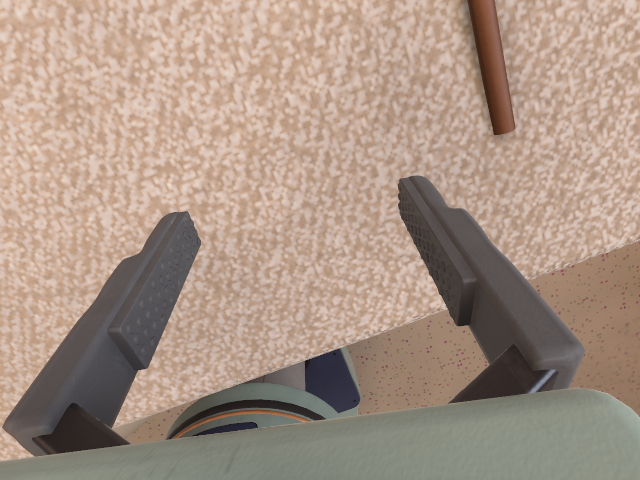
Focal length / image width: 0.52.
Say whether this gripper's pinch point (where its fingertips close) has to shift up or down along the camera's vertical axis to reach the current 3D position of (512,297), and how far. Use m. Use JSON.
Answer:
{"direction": "down", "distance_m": 0.023}

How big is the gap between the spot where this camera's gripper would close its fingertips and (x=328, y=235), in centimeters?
11.0

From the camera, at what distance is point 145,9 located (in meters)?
0.198

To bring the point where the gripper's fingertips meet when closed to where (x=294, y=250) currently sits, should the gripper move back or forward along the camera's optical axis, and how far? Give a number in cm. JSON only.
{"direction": "forward", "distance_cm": 11.1}

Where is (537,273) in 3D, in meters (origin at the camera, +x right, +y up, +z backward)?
(0.168, -0.026, -0.262)

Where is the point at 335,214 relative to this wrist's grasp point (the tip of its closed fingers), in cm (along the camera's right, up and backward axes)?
(2.0, 0.7, -10.5)

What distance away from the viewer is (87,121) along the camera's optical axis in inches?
8.41

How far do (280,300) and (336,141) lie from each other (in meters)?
0.122

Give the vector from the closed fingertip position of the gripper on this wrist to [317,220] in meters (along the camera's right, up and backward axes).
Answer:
(0.008, 0.003, -0.105)

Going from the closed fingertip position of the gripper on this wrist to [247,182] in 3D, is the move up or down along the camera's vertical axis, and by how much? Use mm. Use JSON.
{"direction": "up", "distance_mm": 28}

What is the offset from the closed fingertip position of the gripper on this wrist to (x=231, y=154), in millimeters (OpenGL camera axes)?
(-49, 45, -90)

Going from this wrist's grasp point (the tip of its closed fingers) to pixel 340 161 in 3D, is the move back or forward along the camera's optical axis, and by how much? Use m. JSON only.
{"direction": "forward", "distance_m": 0.095}

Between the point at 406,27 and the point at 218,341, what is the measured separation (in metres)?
0.252

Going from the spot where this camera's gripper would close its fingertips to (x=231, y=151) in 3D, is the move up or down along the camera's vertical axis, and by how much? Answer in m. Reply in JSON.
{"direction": "up", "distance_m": 0.047}

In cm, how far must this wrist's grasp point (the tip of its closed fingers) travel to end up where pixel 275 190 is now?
10.3

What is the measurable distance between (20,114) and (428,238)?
0.840 feet

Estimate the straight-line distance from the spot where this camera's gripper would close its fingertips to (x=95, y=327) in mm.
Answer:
76

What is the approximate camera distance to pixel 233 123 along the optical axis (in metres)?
0.218

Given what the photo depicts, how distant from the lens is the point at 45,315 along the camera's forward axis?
9.80 inches

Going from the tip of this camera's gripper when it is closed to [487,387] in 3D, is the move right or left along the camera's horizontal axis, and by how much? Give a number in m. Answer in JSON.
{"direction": "right", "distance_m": 0.038}
